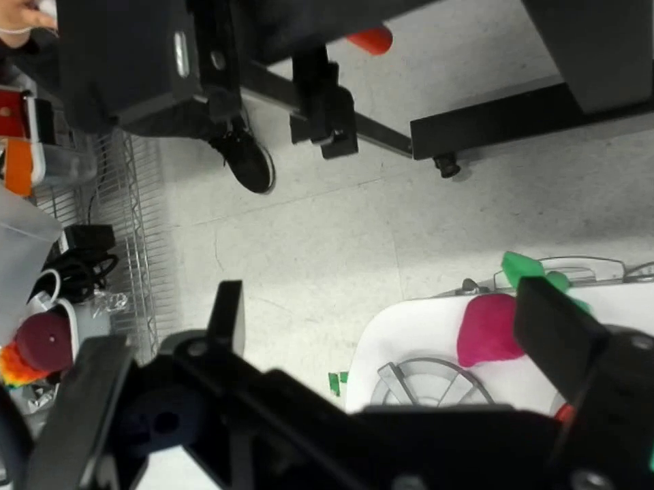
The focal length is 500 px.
**Question:** What's the distance to the point at (x=297, y=45) from the camera position (inches)?
**Answer:** 9.7in

**Question:** Measure the point at (x=118, y=23) to the point at (x=397, y=309), straight line. Measure in inches.
**Answer:** 14.9in

**Question:** What's nearer the camera in this picture, the point at (x=574, y=443) or the point at (x=418, y=277)?
**Answer:** the point at (x=574, y=443)

**Question:** How far from the camera would you say the point at (x=397, y=309) is (inches)?
**Answer:** 21.4in

**Question:** What's the depth to the point at (x=95, y=327) (inches)?
**Answer:** 46.3in

**Question:** From the viewpoint of this shot, is the point at (x=118, y=23) under 20in away?
**Answer:** yes

**Question:** Distance of the point at (x=627, y=465) relative to the point at (x=297, y=45) (inches)?
**Answer:** 8.7in

